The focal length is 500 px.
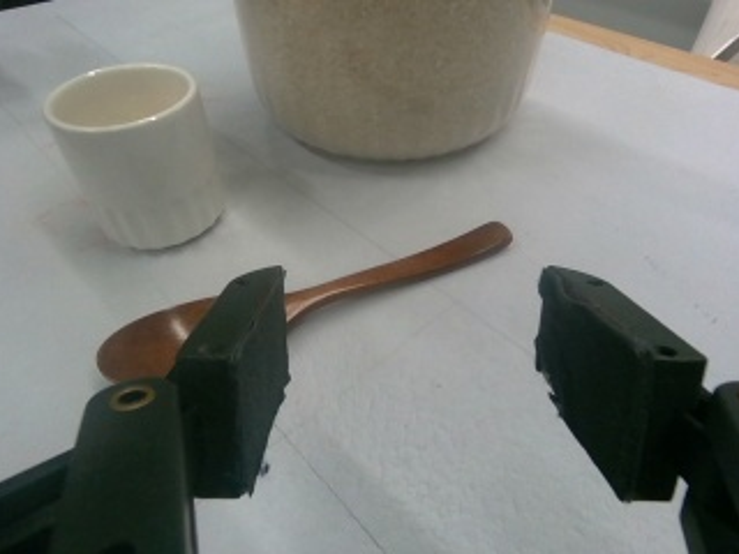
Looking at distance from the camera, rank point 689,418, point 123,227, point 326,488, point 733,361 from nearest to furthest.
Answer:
point 689,418 → point 326,488 → point 733,361 → point 123,227

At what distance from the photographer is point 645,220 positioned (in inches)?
10.08

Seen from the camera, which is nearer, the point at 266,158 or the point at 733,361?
the point at 733,361

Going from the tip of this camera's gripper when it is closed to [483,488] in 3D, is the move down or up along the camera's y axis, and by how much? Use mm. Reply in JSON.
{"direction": "down", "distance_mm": 63}

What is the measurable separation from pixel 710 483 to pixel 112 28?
538 millimetres

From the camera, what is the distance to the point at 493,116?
273 mm

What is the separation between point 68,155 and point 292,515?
169 millimetres

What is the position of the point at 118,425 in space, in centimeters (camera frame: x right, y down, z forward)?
(-3.1, 1.9, 6.2)

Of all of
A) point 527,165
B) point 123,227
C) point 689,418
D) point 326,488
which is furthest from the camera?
point 527,165

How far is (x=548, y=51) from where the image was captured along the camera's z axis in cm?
40.3

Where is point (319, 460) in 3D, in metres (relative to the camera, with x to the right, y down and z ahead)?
(-0.017, 0.063, 0.171)

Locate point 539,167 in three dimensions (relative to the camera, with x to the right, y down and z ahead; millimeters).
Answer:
(98, -64, 290)

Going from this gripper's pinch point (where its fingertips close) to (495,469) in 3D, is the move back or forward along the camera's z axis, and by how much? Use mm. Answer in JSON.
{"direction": "forward", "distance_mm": 56}

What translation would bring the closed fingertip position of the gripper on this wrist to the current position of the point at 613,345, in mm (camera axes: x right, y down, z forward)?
(29, 4, -36)

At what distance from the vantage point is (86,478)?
0.054m

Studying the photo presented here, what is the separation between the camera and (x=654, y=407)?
0.070m

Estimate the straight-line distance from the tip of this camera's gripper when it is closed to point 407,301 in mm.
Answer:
109

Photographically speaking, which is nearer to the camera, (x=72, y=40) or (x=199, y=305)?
(x=199, y=305)

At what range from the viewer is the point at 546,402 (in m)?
0.185

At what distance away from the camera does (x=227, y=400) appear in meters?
0.071

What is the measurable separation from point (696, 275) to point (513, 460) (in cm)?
13.3

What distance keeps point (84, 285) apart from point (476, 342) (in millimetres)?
179

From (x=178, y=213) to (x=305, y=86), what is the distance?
90 millimetres

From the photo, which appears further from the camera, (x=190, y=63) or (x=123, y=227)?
(x=190, y=63)

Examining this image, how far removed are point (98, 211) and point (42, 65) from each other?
10.30 inches

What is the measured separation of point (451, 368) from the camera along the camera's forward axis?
196mm

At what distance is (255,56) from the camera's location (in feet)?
0.896
